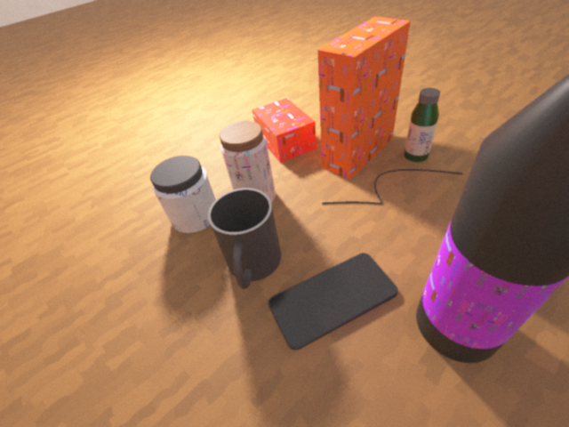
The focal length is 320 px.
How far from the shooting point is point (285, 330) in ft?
1.235

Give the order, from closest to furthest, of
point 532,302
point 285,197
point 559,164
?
point 559,164 → point 532,302 → point 285,197

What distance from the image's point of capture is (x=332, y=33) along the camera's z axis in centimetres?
108.9

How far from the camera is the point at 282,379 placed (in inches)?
13.67

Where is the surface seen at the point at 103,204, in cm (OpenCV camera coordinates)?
(-33.5, -1.7, 59.0)

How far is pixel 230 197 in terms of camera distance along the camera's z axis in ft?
1.392

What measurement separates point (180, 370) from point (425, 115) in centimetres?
50.4

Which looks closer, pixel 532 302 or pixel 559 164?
pixel 559 164

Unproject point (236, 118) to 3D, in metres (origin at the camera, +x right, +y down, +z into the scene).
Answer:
(-0.113, -0.224, 0.755)

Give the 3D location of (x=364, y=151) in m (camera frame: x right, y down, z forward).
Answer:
(0.141, -0.108, 0.557)

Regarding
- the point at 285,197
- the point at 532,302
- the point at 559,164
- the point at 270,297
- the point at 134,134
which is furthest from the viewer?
the point at 134,134

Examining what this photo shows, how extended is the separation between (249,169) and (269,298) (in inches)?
7.29

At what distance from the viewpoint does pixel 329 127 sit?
51.8 cm

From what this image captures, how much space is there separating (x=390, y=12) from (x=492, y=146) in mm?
1226

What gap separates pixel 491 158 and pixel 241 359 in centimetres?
31.8

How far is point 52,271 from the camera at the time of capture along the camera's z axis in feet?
1.609

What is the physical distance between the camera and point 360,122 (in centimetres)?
49.9

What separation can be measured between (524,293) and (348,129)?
328mm

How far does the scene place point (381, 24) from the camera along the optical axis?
48.4cm

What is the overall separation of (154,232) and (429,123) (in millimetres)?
483

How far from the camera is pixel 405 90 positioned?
2.489 feet

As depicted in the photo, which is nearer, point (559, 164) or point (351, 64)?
point (559, 164)
